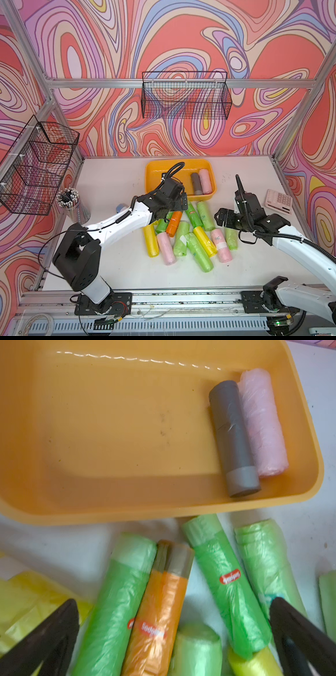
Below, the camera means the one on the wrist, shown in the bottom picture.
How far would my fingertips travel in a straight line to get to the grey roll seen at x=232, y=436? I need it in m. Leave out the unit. 0.222
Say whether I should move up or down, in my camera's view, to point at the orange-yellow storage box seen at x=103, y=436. up
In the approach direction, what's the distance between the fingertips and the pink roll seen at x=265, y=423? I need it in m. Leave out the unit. 0.222
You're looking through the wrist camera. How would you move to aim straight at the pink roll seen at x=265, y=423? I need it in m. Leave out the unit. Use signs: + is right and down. [0.129, -0.057]
